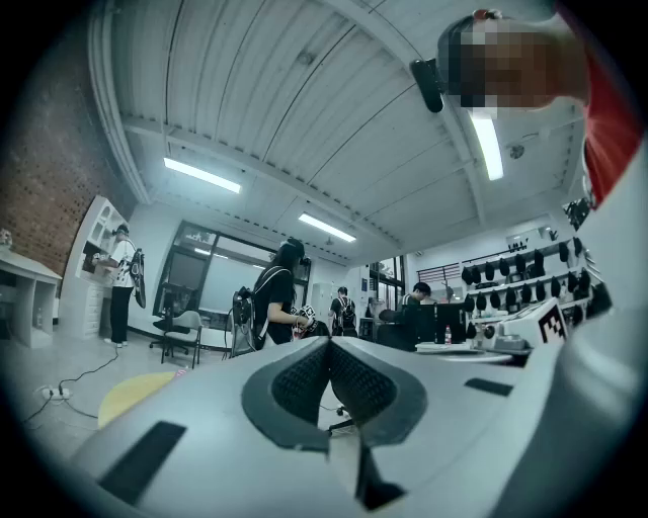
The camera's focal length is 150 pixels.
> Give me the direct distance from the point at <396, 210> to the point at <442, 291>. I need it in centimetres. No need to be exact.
My estimate is 683 centimetres.
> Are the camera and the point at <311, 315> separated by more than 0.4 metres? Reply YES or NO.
YES
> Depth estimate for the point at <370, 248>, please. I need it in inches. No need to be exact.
About 161 inches.
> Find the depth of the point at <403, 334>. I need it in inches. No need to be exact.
Estimated at 52 inches.
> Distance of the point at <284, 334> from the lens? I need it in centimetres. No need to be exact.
Roughly 90 centimetres from the viewpoint.
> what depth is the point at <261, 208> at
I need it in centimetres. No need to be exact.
Approximately 292 centimetres.
